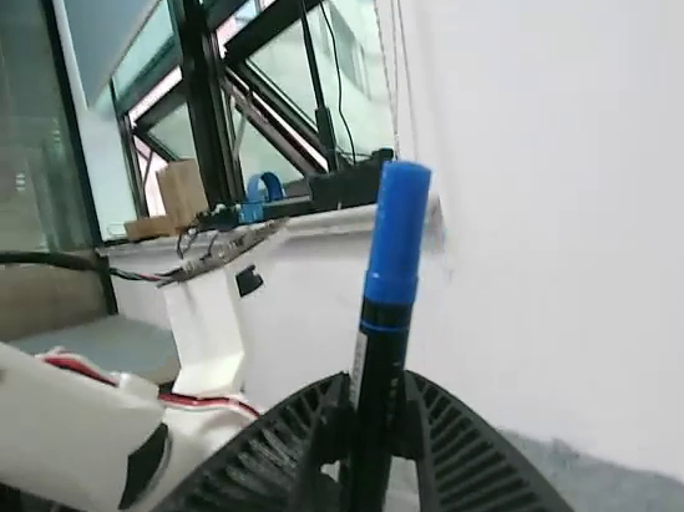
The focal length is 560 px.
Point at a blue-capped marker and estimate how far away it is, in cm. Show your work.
Position in the image: (391, 275)
Opposite edges: (354, 363), (404, 369)
Size in the image = √((404 − 354)² + (369 − 363)²) = 50 px
Physical size ≈ 1.1 cm
Depth = focal length × physical size / size in the image = 560 × 1.1 / 50 = 12.3 cm
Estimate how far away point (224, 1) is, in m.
1.191
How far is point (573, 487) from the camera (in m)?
0.497
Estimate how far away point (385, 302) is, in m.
0.118
